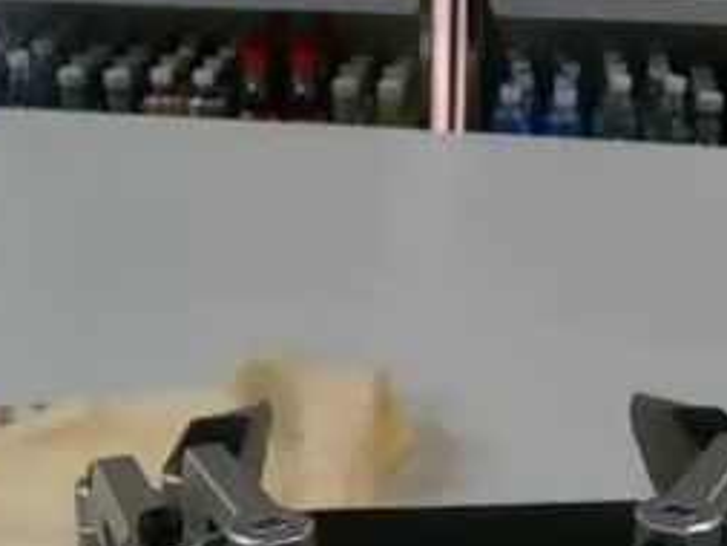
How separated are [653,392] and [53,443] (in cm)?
22.4

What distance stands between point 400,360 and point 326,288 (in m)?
0.067

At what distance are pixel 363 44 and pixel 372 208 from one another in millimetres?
1155

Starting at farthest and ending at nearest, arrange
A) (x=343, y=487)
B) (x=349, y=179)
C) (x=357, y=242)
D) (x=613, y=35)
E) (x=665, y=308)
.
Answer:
(x=613, y=35) → (x=349, y=179) → (x=357, y=242) → (x=665, y=308) → (x=343, y=487)

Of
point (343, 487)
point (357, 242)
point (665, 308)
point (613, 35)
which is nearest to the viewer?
point (343, 487)

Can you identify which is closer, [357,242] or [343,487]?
[343,487]

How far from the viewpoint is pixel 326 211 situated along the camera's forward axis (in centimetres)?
51.9

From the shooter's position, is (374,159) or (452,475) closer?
(452,475)

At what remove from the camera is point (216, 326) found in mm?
417

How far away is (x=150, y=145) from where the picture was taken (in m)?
0.613

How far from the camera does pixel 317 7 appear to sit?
1.403 meters

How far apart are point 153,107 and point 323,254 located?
1.124m

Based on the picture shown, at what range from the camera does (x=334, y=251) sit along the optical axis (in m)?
0.477

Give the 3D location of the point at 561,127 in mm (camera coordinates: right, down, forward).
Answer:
(300, -218, 1414)

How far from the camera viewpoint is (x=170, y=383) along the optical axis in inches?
15.03

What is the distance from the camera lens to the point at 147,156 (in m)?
0.592

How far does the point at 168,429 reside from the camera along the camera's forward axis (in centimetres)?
35.4

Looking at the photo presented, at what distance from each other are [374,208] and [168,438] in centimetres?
20.6

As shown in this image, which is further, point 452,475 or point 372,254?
point 372,254

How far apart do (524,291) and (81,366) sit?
7.58 inches

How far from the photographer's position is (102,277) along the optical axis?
0.461 meters

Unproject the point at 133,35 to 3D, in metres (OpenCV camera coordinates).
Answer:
(-0.395, -0.413, 1.721)

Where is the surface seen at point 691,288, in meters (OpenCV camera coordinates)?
(0.154, 0.007, 0.433)
